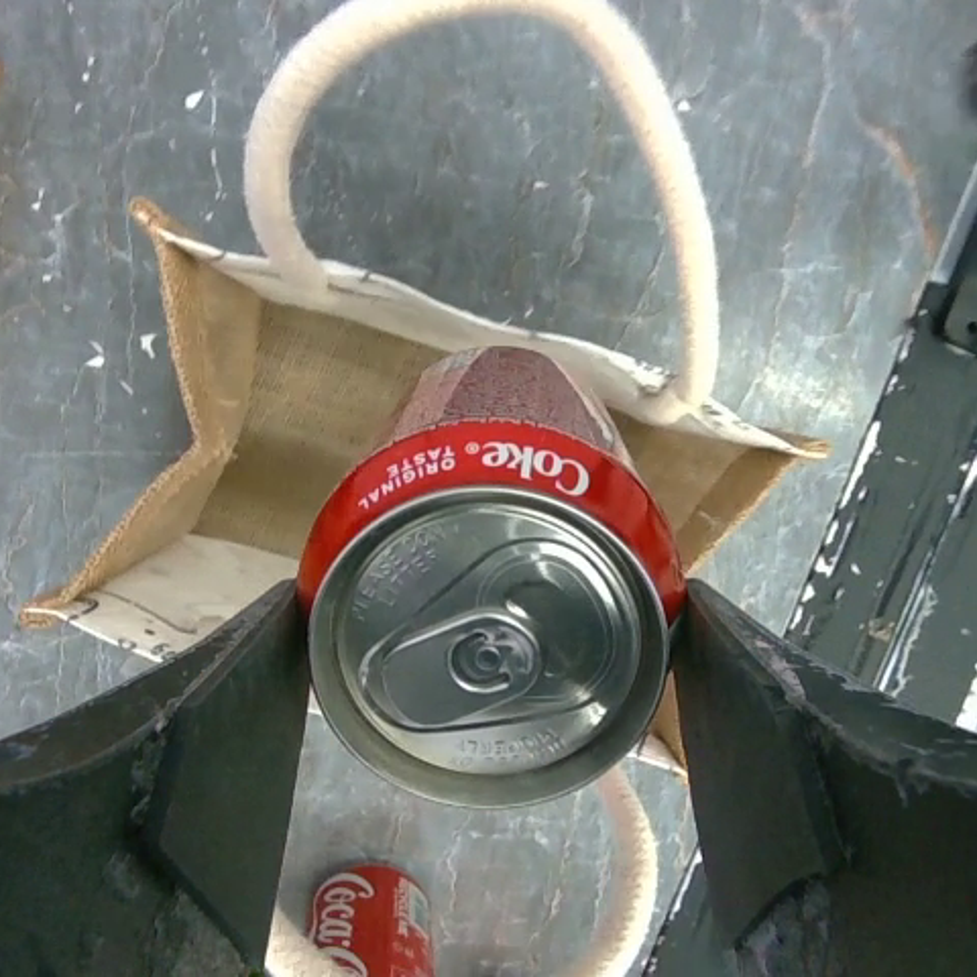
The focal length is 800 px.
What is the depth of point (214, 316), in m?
0.255
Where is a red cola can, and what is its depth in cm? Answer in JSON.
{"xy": [495, 589], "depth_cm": 11.7}
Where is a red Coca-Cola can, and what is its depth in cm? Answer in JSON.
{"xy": [367, 925], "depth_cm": 36.2}
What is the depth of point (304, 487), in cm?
38.2
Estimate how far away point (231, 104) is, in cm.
35.6
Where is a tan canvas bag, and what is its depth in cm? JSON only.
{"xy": [300, 351], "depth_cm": 37.2}
